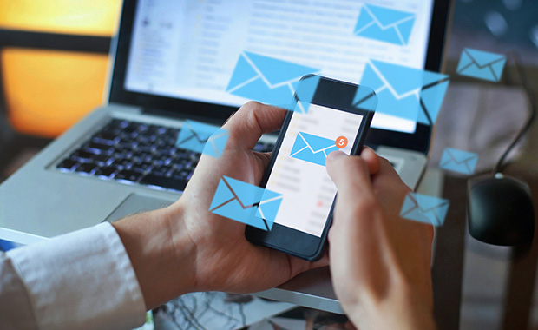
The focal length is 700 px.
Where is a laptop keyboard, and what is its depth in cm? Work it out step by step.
Location: (136, 155)
Endpoints: (65, 157), (270, 150)
Size in pixels = √((270 − 65)² + (157 − 150)²) = 205 px
Physical size ≈ 18.4 cm
Distance from the camera = focal length × physical size / size in pixels = 700 × 18.4 / 205 = 62.8 cm
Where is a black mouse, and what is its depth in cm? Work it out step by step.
Location: (501, 210)
Endpoints: (475, 178), (525, 244)
Size in pixels = √((525 − 475)² + (244 − 178)²) = 83 px
Physical size ≈ 6.5 cm
Distance from the camera = focal length × physical size / size in pixels = 700 × 6.5 / 83 = 54.8 cm
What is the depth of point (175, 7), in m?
0.673
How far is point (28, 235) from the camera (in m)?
0.535
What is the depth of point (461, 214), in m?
0.600
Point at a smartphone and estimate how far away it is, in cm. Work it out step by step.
Location: (310, 166)
Endpoints: (282, 251), (343, 82)
Size in pixels = √((343 − 282)² + (251 − 82)²) = 180 px
Physical size ≈ 13.2 cm
Distance from the camera = focal length × physical size / size in pixels = 700 × 13.2 / 180 = 51.3 cm
